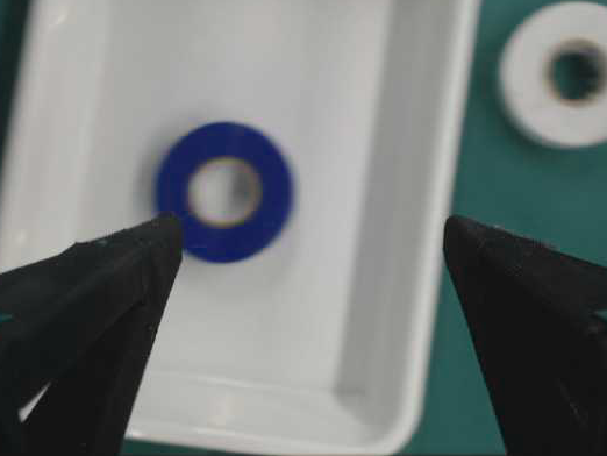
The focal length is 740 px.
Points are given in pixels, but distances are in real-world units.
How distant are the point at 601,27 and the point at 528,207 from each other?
4.07 inches

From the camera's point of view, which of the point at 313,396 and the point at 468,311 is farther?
the point at 313,396

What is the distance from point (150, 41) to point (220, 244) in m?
0.125

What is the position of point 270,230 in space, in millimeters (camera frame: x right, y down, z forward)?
(-17, 2, 390)

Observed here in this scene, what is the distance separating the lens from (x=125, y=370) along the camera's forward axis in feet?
0.448

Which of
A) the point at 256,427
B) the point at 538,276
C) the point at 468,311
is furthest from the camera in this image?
the point at 256,427

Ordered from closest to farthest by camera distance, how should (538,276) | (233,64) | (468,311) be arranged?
(538,276) → (468,311) → (233,64)

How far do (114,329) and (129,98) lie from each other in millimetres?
297

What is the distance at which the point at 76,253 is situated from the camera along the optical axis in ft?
0.439

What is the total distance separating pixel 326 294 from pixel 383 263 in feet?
0.117

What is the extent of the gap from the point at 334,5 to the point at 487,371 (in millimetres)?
314

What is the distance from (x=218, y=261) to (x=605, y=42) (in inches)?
9.29

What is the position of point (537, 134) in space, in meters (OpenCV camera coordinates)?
(0.124, -0.050, 0.390)

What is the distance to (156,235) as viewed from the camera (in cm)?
14.8

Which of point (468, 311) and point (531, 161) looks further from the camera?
point (531, 161)

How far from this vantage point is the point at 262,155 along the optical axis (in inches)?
15.38

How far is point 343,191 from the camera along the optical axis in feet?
1.345

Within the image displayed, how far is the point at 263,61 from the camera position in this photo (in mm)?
414

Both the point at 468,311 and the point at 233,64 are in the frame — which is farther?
the point at 233,64

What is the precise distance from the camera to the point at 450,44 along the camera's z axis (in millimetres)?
370

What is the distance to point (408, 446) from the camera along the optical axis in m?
0.407

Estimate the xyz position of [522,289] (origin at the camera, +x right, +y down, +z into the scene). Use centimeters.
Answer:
(3.5, 1.0, 11.7)

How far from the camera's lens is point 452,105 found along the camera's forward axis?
1.210ft
